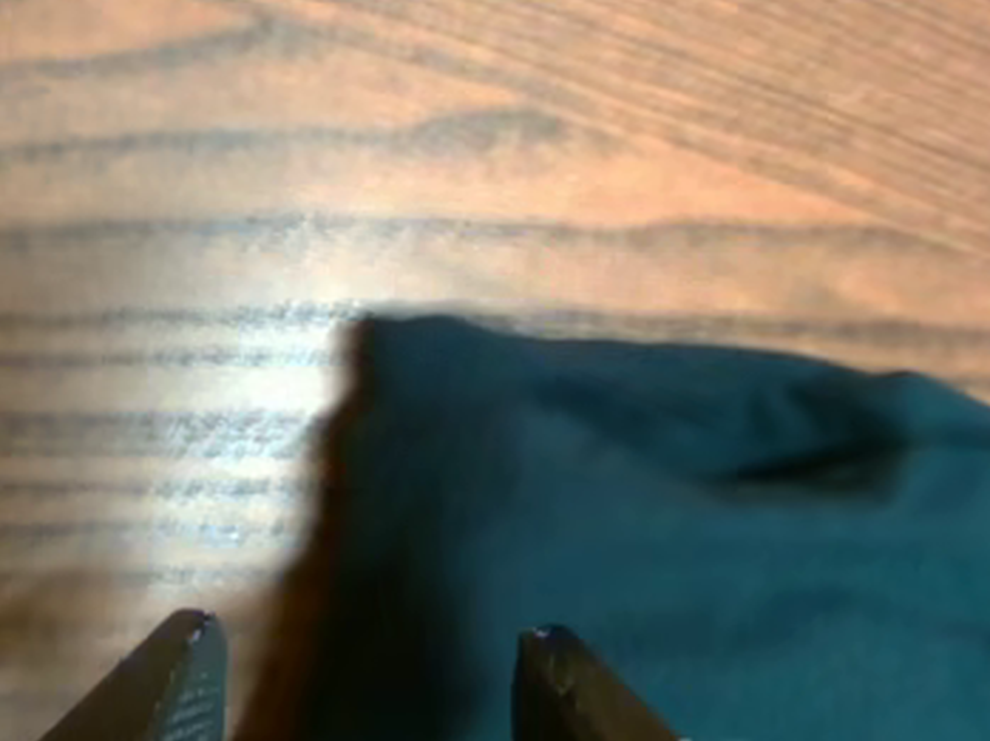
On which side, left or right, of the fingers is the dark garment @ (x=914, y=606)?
Right, that's it.

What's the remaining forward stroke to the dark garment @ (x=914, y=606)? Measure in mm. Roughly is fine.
60 millimeters along the approach axis.

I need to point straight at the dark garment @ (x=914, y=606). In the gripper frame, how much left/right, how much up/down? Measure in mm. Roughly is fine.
It's 101 millimeters to the right and 48 millimeters down in the gripper's frame.

